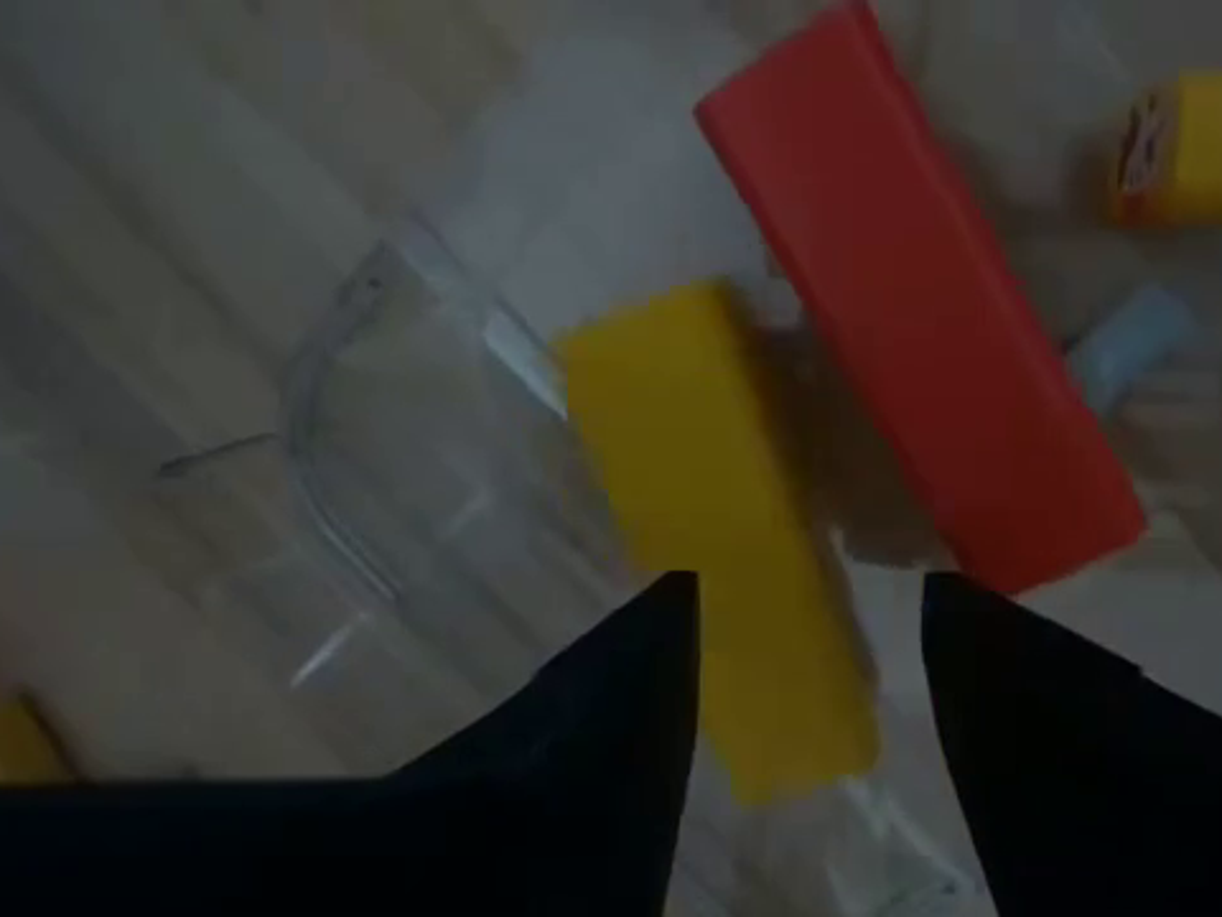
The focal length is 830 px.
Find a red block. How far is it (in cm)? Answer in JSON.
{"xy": [920, 345], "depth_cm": 10.0}
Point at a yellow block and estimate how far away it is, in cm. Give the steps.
Pixel: (719, 561)
Endpoints: (634, 308), (837, 781)
Span in the image = √((837 - 634)² + (781 - 308)²) = 515 px
Physical span ≈ 7.3 cm
Distance = focal length × physical span / span in the image = 830 × 7.3 / 515 = 11.8 cm
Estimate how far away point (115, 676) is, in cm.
16.2
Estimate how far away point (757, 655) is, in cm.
11.7
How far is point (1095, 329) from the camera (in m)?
0.115
